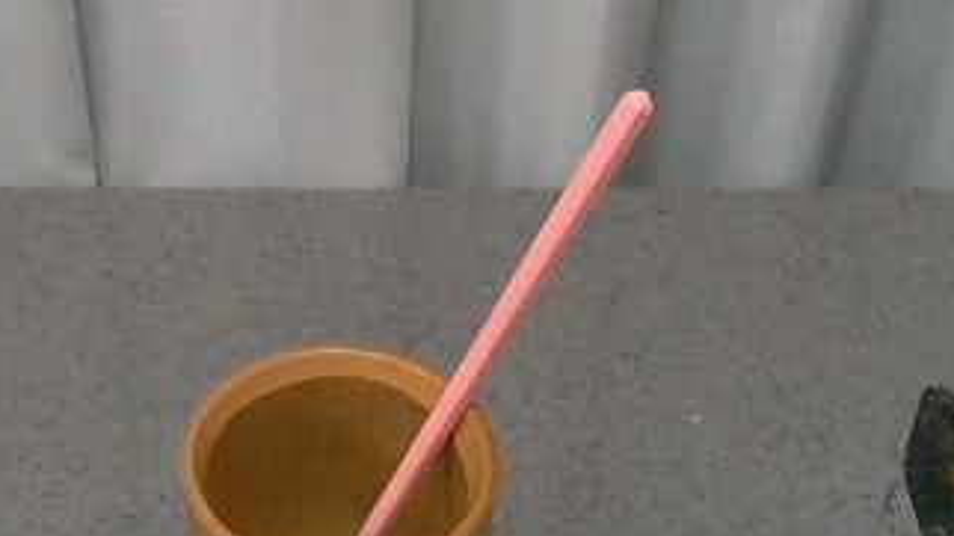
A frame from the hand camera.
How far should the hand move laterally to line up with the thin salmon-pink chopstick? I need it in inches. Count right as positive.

2.7

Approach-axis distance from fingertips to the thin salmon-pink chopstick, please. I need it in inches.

7.0

